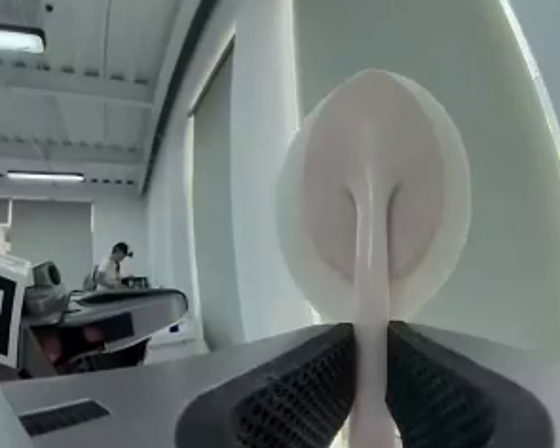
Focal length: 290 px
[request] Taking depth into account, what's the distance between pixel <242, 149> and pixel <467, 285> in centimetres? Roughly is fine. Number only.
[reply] 109
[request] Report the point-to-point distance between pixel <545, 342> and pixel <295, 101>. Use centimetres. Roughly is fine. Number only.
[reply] 126
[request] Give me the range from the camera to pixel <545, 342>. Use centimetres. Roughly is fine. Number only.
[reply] 41
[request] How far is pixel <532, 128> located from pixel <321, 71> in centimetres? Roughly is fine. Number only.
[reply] 86
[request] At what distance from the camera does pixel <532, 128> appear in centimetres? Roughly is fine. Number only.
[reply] 41
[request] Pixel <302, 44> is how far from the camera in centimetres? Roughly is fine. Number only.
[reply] 119
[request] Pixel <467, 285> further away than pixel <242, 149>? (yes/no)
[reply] No.
